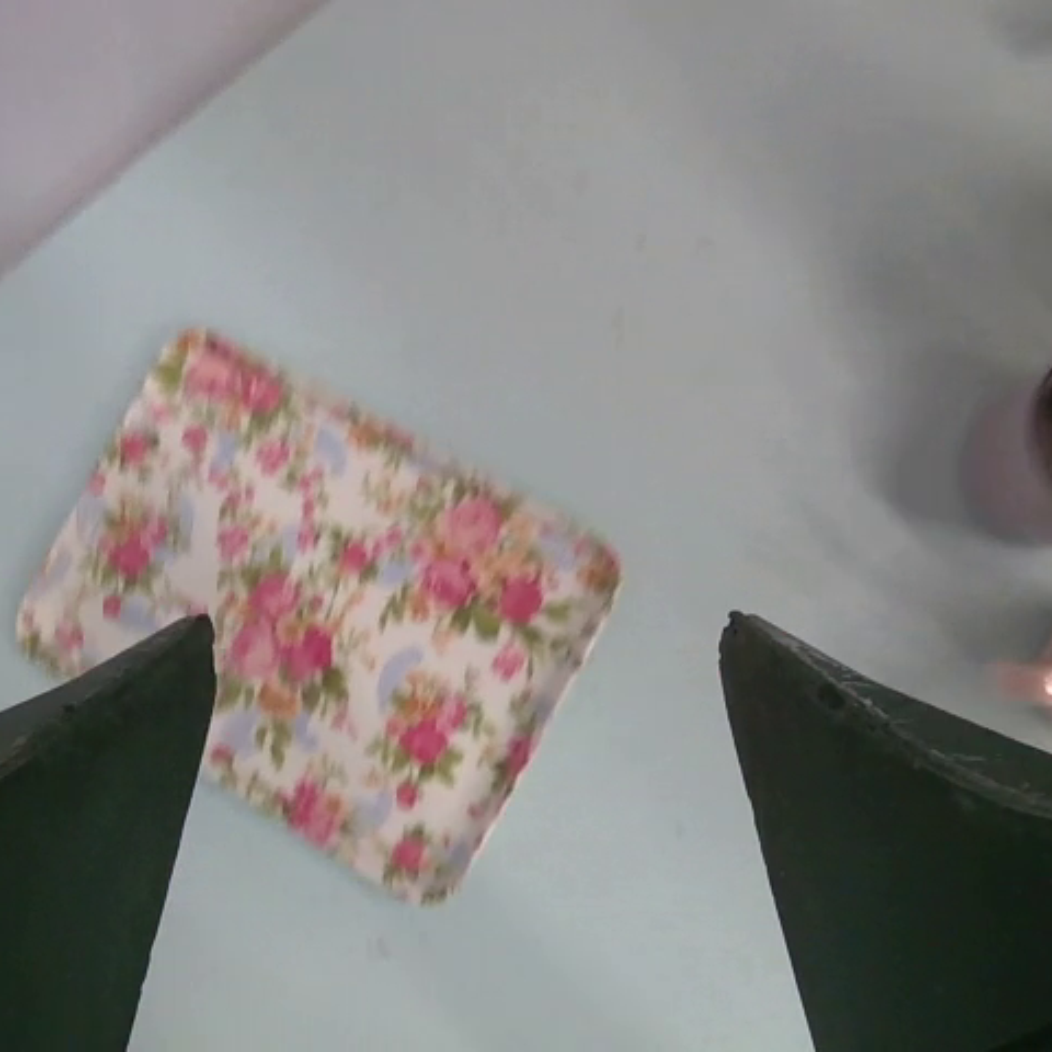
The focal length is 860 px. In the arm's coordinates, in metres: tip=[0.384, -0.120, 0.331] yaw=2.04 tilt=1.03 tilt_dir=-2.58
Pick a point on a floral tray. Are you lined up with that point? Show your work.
Floral tray: pixel (410, 612)
Going straight down, the gripper lands at: (572, 649)
Offset right in the picture: about -0.088 m
Offset up in the picture: about 0.021 m
Picture right, in the arm's axes = (cos(yaw), sin(yaw)) = (cos(2.04), sin(2.04)) = (-0.452, 0.892)
Picture up, in the arm's axes = (-sin(yaw), cos(yaw)) = (-0.892, -0.452)
Move = offset right * picture right + offset up * picture up = -0.088 * (-0.452, 0.892) + 0.021 * (-0.892, -0.452) = (0.021, -0.088) m
Goal = tip + move = (0.384, -0.120) + (0.021, -0.088) = (0.405, -0.208) m
Length of the move = sqrt(0.021^2 + (-0.088)^2) = 0.090 m
Lined up (within 0.02 m)? 0.090 >= 0.02, so no
